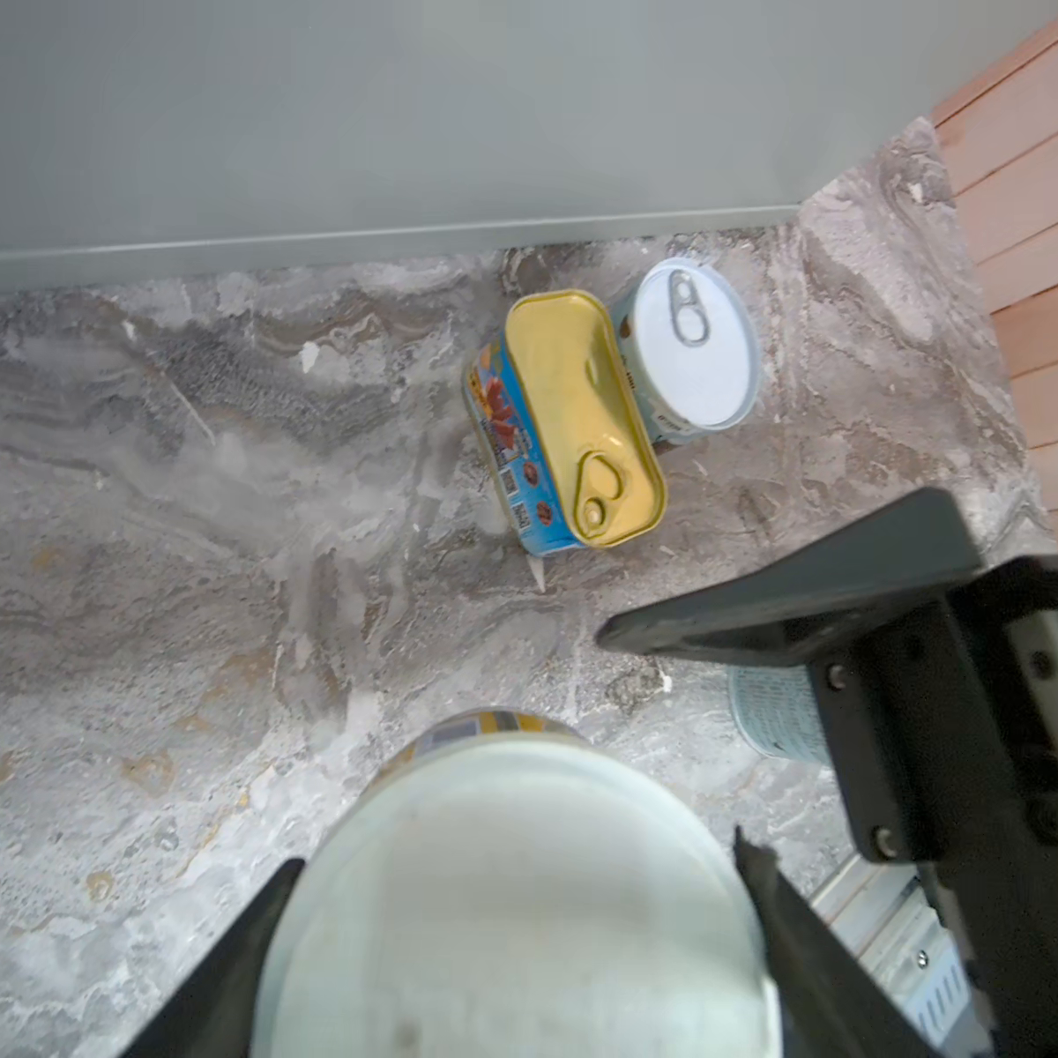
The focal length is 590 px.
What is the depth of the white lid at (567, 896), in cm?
7.7
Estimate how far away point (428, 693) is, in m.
0.251
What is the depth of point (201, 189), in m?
0.189
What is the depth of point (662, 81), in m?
0.218
